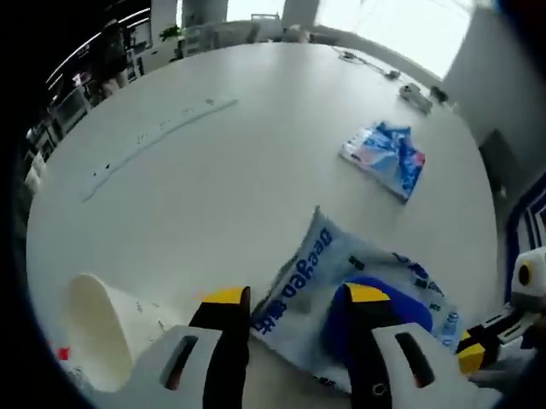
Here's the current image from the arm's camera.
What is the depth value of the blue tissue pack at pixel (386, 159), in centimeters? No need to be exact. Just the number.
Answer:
18
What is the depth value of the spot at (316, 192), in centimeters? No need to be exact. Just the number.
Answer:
18
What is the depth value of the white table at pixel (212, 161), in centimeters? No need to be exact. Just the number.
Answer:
18
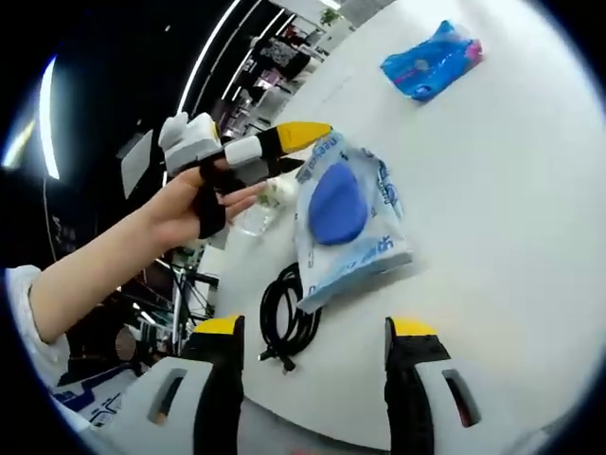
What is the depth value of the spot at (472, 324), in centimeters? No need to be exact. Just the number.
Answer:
7
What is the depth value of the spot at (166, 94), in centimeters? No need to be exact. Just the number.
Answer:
234
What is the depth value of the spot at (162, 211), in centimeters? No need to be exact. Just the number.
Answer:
16
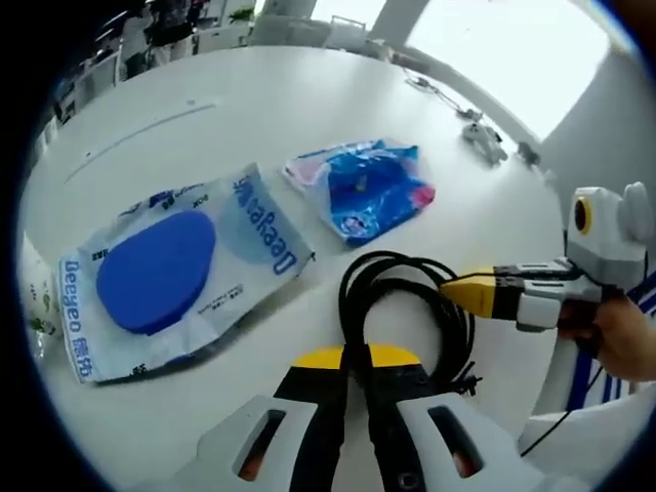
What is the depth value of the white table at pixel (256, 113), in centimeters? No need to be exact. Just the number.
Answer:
22
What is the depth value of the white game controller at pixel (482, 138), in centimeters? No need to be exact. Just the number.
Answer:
42
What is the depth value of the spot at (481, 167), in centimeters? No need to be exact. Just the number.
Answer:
37
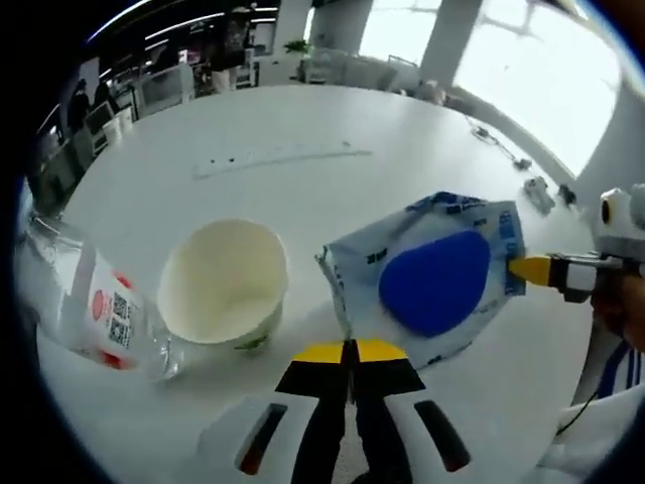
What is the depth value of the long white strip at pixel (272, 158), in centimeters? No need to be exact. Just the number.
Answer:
29
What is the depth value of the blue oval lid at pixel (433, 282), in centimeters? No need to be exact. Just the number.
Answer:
15
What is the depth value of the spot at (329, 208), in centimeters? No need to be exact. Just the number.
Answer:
25
